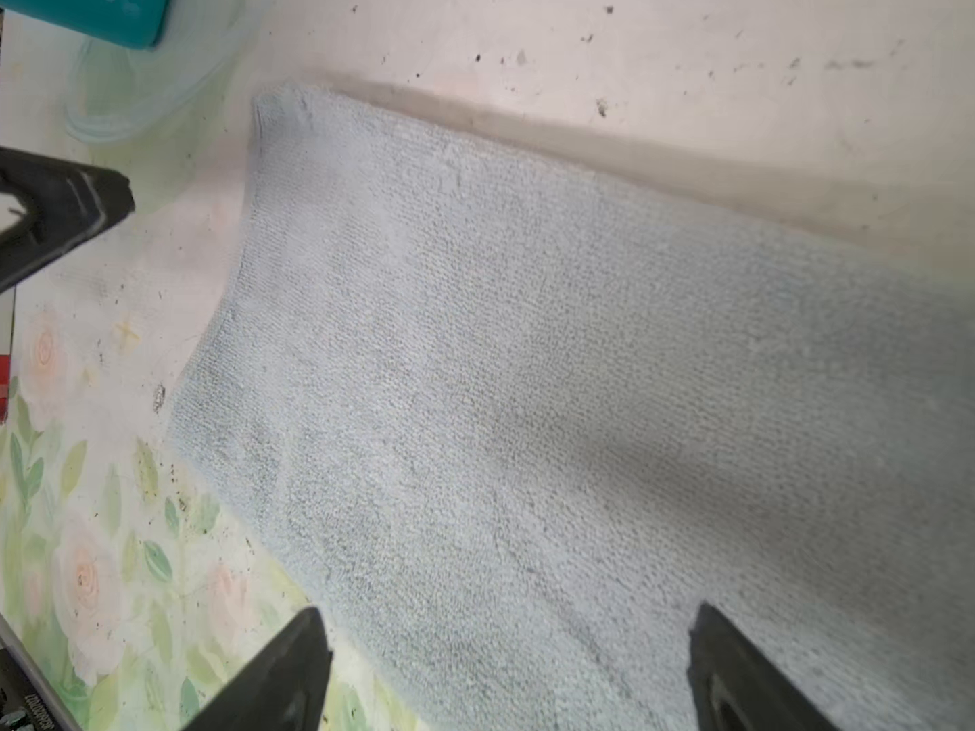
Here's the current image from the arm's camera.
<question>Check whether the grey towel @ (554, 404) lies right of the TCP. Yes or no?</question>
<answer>Yes.</answer>
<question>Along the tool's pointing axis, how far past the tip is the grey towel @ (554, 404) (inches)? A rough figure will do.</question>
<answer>3</answer>
